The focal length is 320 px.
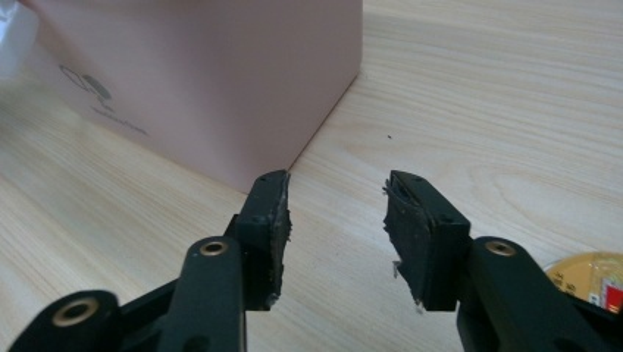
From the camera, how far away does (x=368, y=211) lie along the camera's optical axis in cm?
18.1

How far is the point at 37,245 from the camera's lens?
0.195m

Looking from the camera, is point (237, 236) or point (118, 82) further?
point (118, 82)

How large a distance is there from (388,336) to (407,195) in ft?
0.282

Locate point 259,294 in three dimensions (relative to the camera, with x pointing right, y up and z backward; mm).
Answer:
(-13, -29, -79)

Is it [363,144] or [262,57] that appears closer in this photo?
[262,57]

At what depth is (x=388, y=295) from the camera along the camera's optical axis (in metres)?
0.153

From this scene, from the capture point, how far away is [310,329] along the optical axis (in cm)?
14.9

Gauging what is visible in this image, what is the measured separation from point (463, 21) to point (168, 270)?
29.8 cm

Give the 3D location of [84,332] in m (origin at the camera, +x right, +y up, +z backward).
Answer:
(-0.036, -0.025, -0.050)

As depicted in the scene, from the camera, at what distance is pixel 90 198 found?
0.213 metres

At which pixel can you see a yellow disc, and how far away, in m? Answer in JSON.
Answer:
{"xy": [588, 276], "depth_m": 0.123}

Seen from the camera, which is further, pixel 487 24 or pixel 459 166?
pixel 487 24

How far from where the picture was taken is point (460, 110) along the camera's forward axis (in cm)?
21.5

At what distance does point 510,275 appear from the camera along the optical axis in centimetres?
6.1

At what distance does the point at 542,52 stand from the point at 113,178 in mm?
325

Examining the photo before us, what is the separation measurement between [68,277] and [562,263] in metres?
0.248

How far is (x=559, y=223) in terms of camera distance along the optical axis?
162mm
